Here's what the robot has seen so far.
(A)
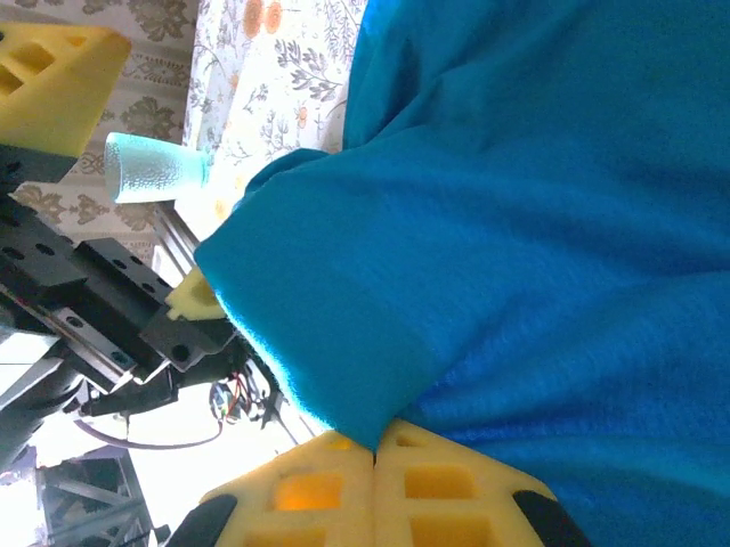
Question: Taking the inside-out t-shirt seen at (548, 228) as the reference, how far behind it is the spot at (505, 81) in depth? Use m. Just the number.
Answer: 0.034

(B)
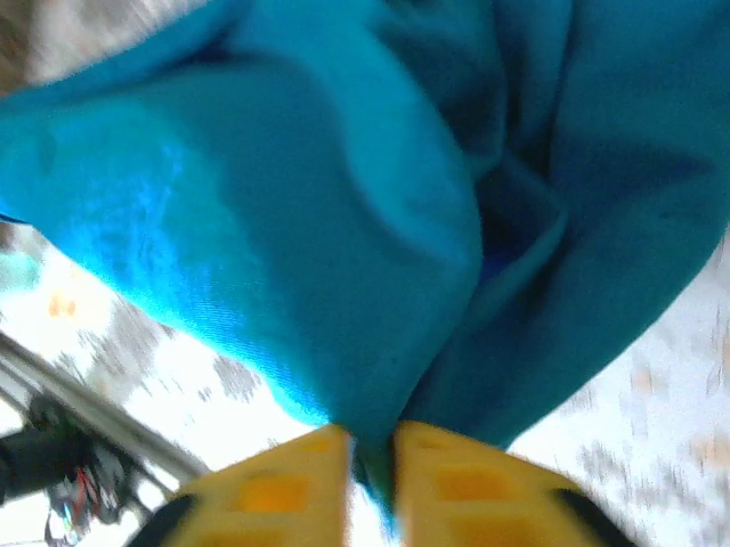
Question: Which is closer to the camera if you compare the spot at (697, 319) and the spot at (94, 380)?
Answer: spot at (697, 319)

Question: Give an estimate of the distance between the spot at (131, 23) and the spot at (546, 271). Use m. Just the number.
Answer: 0.493

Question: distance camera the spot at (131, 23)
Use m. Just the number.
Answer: 0.457

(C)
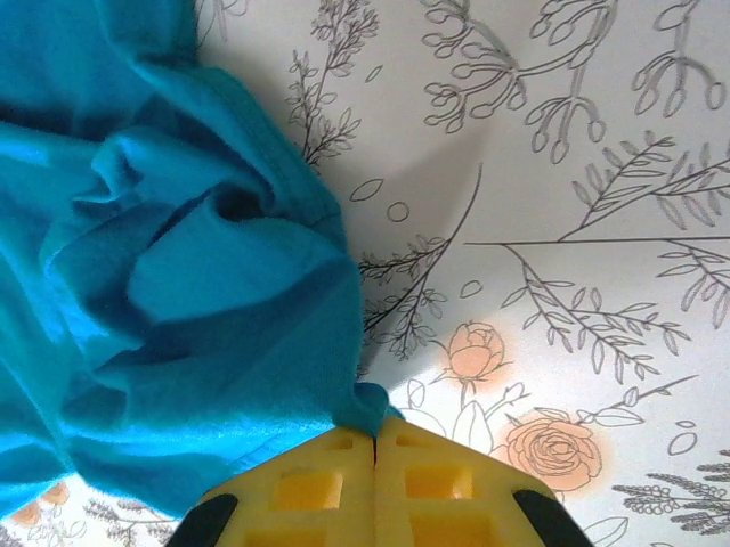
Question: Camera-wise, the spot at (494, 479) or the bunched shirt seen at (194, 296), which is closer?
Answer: spot at (494, 479)

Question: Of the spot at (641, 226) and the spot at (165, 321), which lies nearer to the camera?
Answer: spot at (641, 226)

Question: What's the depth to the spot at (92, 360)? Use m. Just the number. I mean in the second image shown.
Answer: 0.459

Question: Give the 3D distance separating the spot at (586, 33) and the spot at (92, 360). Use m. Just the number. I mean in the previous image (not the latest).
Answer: 0.507

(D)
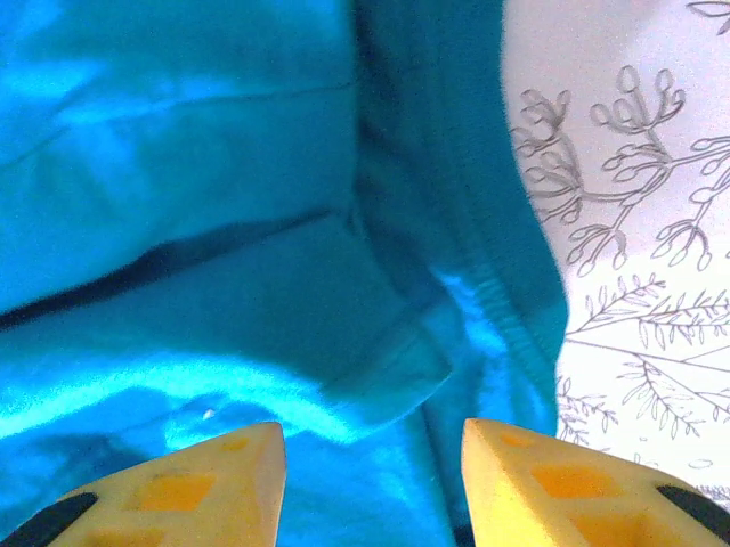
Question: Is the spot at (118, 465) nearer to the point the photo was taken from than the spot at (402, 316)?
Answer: No

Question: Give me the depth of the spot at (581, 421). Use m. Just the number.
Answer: 0.144

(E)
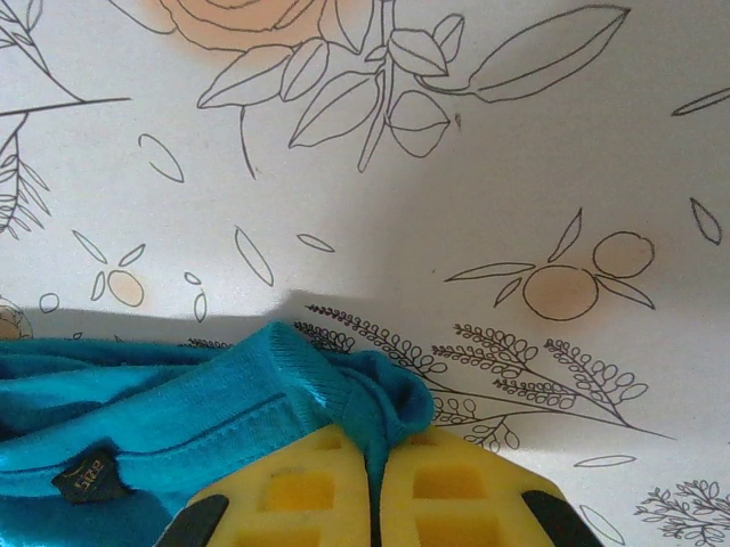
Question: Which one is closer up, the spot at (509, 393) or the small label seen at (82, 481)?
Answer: spot at (509, 393)

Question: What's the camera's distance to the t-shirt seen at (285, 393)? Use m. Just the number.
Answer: 0.090

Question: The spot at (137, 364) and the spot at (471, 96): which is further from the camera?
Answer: spot at (137, 364)

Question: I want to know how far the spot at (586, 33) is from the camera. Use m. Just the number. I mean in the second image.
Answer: 0.207

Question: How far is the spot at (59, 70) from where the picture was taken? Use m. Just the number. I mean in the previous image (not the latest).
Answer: 0.084

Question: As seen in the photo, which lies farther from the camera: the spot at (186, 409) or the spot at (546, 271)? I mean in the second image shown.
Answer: spot at (186, 409)

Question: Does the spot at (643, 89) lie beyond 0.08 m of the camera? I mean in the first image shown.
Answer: Yes

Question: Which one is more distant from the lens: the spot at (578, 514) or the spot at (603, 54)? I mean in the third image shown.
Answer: spot at (578, 514)

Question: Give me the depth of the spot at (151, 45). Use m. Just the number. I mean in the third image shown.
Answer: 0.128

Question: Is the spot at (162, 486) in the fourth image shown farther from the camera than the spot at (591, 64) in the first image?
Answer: No

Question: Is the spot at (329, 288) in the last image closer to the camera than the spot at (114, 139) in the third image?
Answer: Yes

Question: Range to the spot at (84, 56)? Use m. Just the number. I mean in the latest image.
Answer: 0.076

